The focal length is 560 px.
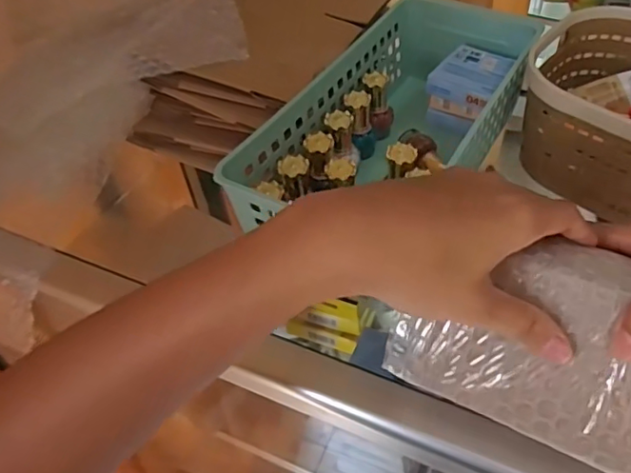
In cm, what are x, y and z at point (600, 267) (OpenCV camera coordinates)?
(13.8, 1.5, 25.5)

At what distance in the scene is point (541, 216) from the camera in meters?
0.237

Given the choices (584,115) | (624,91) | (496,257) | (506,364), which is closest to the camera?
(496,257)

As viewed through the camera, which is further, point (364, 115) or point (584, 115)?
point (364, 115)

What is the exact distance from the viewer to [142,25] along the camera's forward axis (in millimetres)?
502

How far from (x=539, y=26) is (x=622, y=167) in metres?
0.157

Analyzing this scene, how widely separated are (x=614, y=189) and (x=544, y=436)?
0.209 metres

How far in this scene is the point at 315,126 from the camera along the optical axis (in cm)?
44.0

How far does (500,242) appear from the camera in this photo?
0.759ft

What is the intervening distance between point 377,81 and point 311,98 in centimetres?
7.2

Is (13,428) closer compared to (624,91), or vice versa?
(13,428)

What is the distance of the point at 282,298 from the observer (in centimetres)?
22.6

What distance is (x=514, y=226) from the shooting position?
0.232 m

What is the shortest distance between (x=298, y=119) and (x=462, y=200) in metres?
0.219

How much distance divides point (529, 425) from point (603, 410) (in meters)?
0.036

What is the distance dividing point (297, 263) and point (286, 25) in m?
0.336

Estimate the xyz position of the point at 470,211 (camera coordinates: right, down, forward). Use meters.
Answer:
(0.066, -0.011, 0.227)

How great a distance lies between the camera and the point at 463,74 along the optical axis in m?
0.460

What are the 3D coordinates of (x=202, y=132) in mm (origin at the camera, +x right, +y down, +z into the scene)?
(-96, -94, 504)

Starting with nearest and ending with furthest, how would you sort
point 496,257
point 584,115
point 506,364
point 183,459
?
point 496,257 < point 506,364 < point 584,115 < point 183,459

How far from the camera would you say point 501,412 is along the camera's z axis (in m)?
0.274

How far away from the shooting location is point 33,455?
0.805 feet
